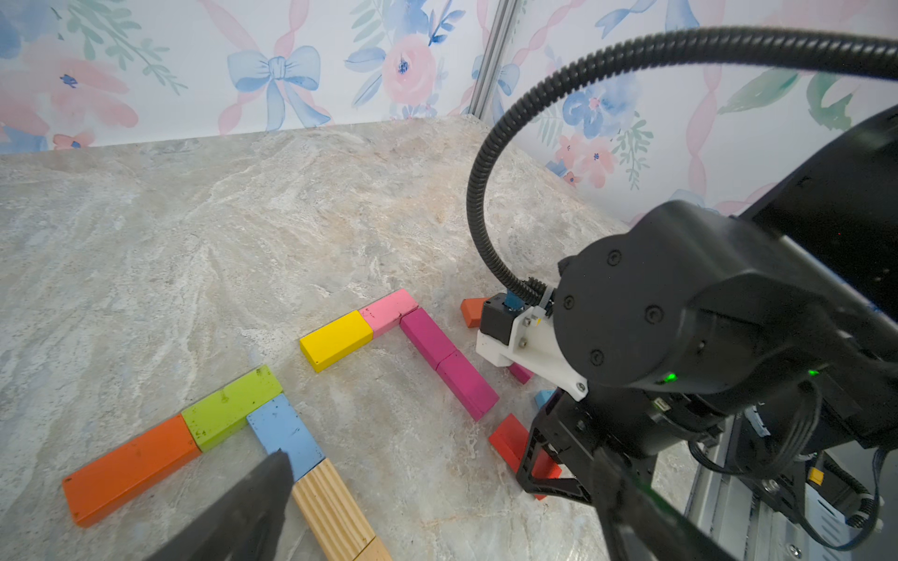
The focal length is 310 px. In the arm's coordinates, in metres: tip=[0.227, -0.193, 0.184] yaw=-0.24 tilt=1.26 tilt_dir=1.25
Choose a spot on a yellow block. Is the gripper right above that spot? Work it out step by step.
Yellow block: at (336, 340)
Spot straight below the gripper: (384, 544)
Offset right in the image ≈ -0.062 m
Offset up in the image ≈ 0.134 m
Image right, in the arm's axes = (cos(yaw), sin(yaw)) = (cos(-0.24), sin(-0.24)) = (0.971, -0.238)
Image up, in the arm's axes = (-sin(yaw), cos(yaw)) = (0.238, 0.971)
Move = offset right × image right + offset up × image up = -0.062 × (0.971, -0.238) + 0.134 × (0.238, 0.971) = (-0.028, 0.145) m
Goal = tip + move = (0.227, -0.193) + (-0.028, 0.145) = (0.199, -0.048) m
Length of the move = √((-0.028)² + 0.145²) = 0.148 m
Lined up (within 0.02 m)? 0.148 ≥ 0.02, so no
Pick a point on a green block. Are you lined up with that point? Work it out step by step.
Green block: at (231, 407)
Spot straight below the gripper: (384, 544)
Offset right in the image ≈ -0.120 m
Offset up in the image ≈ 0.069 m
Image right, in the arm's axes = (cos(yaw), sin(yaw)) = (cos(-0.24), sin(-0.24)) = (0.971, -0.238)
Image up, in the arm's axes = (-sin(yaw), cos(yaw)) = (0.238, 0.971)
Move = offset right × image right + offset up × image up = -0.120 × (0.971, -0.238) + 0.069 × (0.238, 0.971) = (-0.100, 0.096) m
Goal = tip + move = (0.227, -0.193) + (-0.100, 0.096) = (0.127, -0.097) m
Length of the move = √((-0.100)² + 0.096²) = 0.139 m
Lined up (within 0.02 m)? 0.139 ≥ 0.02, so no
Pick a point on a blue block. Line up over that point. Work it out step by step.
Blue block: at (285, 429)
Spot straight below the gripper: (384, 544)
Offset right in the image ≈ -0.080 m
Offset up in the image ≈ 0.060 m
Image right, in the arm's axes = (cos(yaw), sin(yaw)) = (cos(-0.24), sin(-0.24)) = (0.971, -0.238)
Image up, in the arm's axes = (-sin(yaw), cos(yaw)) = (0.238, 0.971)
Move = offset right × image right + offset up × image up = -0.080 × (0.971, -0.238) + 0.060 × (0.238, 0.971) = (-0.063, 0.077) m
Goal = tip + move = (0.227, -0.193) + (-0.063, 0.077) = (0.164, -0.116) m
Length of the move = √((-0.063)² + 0.077²) = 0.099 m
Lined up to begin with (within 0.02 m)? 0.099 ≥ 0.02, so no
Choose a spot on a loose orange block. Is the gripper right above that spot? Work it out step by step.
Loose orange block: at (471, 311)
Spot straight below the gripper: (384, 544)
Offset right in the image ≈ 0.071 m
Offset up in the image ≈ 0.194 m
Image right, in the arm's axes = (cos(yaw), sin(yaw)) = (cos(-0.24), sin(-0.24)) = (0.971, -0.238)
Image up, in the arm's axes = (-sin(yaw), cos(yaw)) = (0.238, 0.971)
Move = offset right × image right + offset up × image up = 0.071 × (0.971, -0.238) + 0.194 × (0.238, 0.971) = (0.115, 0.171) m
Goal = tip + move = (0.227, -0.193) + (0.115, 0.171) = (0.342, -0.022) m
Length of the move = √(0.115² + 0.171²) = 0.206 m
Lined up (within 0.02 m)? 0.206 ≥ 0.02, so no
